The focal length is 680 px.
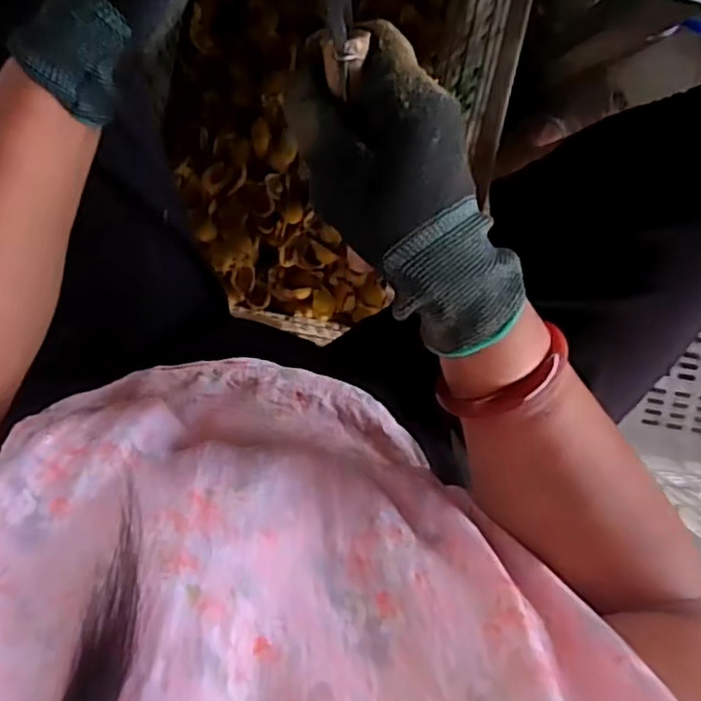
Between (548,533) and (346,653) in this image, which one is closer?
(346,653)

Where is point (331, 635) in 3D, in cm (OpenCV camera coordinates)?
(-1.0, 11.1, 28.1)

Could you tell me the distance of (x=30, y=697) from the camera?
0.20 m

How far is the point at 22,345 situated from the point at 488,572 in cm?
25.4

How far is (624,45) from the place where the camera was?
2.239ft

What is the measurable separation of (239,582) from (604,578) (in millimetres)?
171

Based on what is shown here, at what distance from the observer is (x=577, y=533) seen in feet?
1.11

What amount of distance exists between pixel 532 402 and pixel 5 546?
230 mm

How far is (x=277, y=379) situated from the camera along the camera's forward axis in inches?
17.23

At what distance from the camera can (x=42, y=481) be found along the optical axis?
0.948ft

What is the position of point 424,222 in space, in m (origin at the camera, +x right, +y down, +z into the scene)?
(0.030, -0.055, 0.291)

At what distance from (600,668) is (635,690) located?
0.01 m

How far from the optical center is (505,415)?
13.12 inches

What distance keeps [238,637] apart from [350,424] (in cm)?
20.0

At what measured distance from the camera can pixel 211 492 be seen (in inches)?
12.05

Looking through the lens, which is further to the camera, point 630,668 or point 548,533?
point 548,533

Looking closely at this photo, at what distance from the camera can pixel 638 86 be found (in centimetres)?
89.1

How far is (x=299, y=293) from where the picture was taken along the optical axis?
2.767 ft

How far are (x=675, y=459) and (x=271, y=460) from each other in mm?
787

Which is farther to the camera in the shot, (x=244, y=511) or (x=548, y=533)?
(x=548, y=533)

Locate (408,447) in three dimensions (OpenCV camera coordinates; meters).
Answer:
(0.033, 0.058, 0.440)
